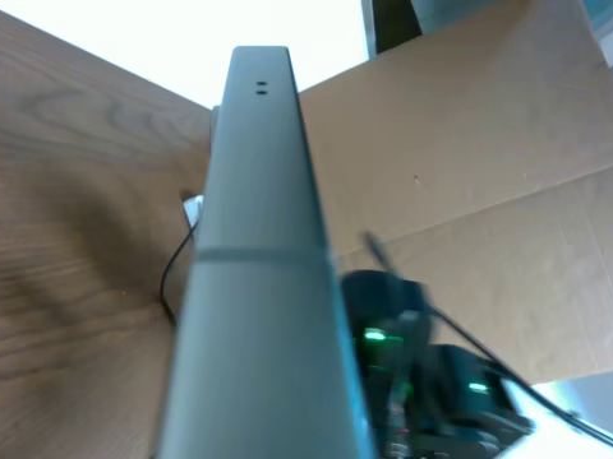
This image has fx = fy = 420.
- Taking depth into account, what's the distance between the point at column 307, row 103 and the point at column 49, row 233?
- roughly 751 mm
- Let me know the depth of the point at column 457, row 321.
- roughly 975 mm
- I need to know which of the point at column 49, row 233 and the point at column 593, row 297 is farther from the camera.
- the point at column 593, row 297
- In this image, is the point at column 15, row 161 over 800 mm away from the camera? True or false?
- false
